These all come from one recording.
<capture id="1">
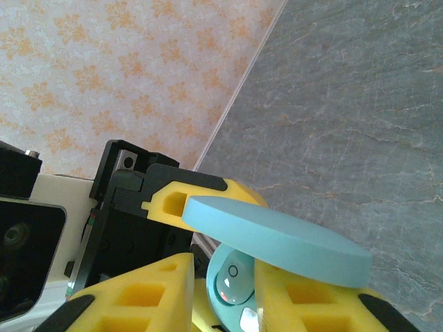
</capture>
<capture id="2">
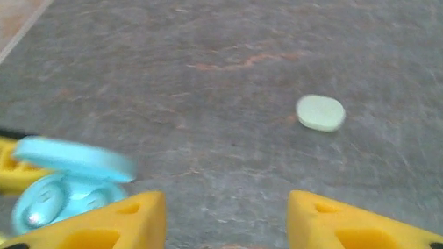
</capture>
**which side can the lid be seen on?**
left

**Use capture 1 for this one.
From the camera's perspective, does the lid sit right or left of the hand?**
right

